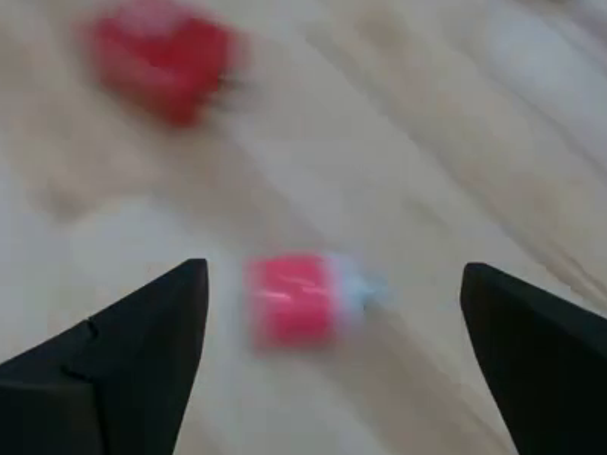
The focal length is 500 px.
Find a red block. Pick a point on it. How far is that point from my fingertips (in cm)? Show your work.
Where the fingertips would meet: at (338, 282), depth ≈ 10.9 cm
Red block: at (160, 49), depth ≈ 21.4 cm
Forward = object depth − fingertip depth = 21.4 − 10.9 = 10.5 cm
Right of the fingertips ≈ -6.6 cm
Down from the fingertips ≈ -8.2 cm
Straight-line distance = √(forward² + right² + down²) = √(10.5² + (-6.6)² + (-8.2)²) = 14.9 cm
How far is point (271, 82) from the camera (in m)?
0.25
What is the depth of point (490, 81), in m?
0.27
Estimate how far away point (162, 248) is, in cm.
20.3
